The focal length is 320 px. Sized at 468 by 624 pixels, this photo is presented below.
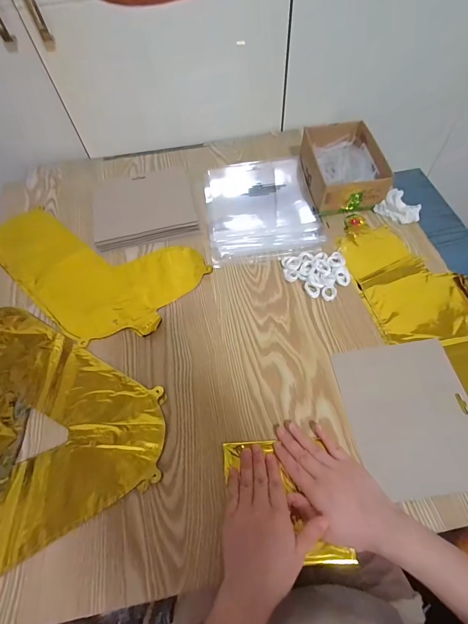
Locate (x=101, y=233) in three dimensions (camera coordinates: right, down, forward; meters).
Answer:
(-0.254, -0.150, 0.606)

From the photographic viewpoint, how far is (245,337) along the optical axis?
0.49 metres

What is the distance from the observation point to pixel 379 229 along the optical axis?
58.1cm

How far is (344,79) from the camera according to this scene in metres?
0.83

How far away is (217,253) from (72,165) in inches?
16.94

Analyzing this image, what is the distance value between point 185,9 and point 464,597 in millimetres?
905

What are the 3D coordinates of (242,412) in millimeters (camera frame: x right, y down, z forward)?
(11, 138, 437)

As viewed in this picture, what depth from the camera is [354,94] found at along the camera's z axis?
87.1 cm

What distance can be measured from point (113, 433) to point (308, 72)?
0.96 meters

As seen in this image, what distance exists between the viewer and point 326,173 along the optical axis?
64.4 cm

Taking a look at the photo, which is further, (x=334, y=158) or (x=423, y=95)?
(x=423, y=95)

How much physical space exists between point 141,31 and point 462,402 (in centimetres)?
81.2

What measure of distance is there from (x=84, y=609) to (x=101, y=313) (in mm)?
369

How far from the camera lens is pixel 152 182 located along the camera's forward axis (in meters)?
0.67

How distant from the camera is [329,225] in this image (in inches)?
23.68

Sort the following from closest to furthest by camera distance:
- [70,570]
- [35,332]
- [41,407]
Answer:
[70,570] < [41,407] < [35,332]

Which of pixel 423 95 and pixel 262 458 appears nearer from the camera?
pixel 262 458

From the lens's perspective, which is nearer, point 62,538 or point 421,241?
point 62,538

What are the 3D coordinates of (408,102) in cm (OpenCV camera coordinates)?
(46.4, -55.5, 84.2)

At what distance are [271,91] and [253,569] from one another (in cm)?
84.1

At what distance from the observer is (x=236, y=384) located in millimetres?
457

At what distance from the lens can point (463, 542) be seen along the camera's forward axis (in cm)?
64.7

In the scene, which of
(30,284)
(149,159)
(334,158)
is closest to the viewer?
(30,284)
